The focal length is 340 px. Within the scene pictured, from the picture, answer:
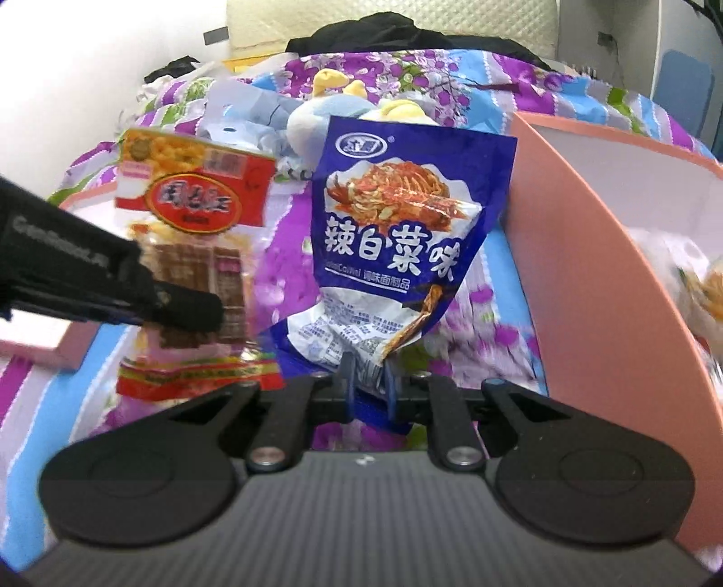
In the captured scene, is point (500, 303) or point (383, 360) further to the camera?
point (500, 303)

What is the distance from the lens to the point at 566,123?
0.261 m

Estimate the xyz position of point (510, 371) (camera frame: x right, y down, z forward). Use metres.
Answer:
(0.095, 0.061, 0.202)

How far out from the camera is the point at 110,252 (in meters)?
0.074

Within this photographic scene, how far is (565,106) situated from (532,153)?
0.401 meters

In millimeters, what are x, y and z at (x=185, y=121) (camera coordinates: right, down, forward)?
(-362, -317, 547)

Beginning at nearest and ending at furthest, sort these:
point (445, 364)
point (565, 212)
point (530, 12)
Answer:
point (565, 212)
point (445, 364)
point (530, 12)

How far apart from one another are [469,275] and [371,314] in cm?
15.0

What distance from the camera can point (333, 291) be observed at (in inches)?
6.41

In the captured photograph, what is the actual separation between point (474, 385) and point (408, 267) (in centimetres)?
10.1

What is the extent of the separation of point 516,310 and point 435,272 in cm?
13.2

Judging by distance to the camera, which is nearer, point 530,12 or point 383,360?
point 383,360

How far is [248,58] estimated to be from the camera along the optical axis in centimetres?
143.1

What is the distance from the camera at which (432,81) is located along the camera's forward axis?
478mm

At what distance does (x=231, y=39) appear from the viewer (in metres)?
1.415

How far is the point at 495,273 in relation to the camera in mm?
274

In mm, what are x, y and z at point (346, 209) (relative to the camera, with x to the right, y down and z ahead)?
(-9, -33, 155)

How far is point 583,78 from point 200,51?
2.035 m

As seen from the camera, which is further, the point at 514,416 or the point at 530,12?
the point at 530,12

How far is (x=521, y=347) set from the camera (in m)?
0.213

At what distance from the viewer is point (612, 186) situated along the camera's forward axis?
288 millimetres

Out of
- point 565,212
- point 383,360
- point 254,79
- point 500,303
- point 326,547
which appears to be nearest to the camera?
point 326,547

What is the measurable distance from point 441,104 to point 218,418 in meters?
0.549
